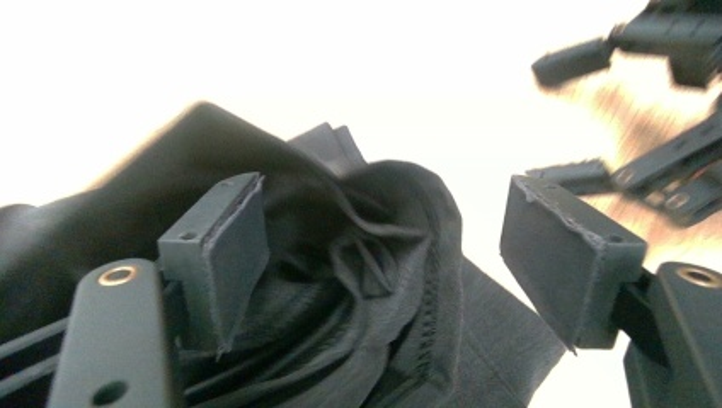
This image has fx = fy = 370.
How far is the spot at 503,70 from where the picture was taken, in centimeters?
25.2 cm
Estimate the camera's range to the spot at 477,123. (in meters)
0.238 m
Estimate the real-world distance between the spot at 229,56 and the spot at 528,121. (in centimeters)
21.0 cm
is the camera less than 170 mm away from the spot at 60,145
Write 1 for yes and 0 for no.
0
